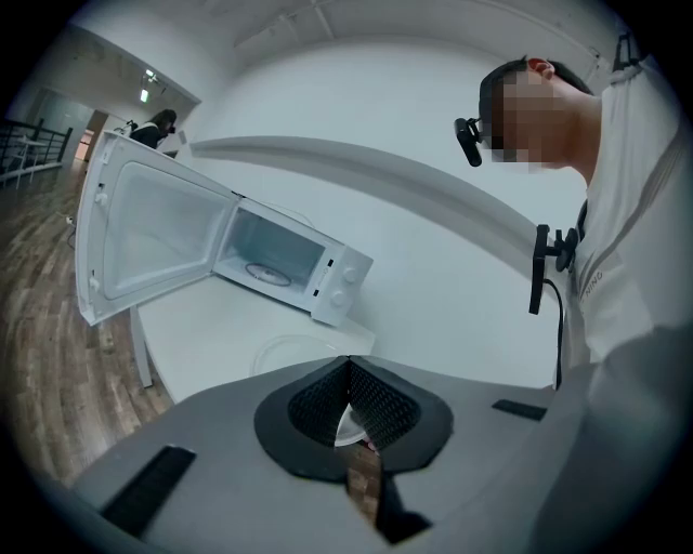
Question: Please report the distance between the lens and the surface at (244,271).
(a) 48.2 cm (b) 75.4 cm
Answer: a

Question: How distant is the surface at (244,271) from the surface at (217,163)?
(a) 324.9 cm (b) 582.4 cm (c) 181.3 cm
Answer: c

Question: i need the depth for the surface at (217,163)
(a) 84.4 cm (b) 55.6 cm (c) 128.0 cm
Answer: c

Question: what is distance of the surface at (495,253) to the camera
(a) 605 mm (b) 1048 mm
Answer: a

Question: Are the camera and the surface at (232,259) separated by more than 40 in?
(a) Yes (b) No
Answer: b

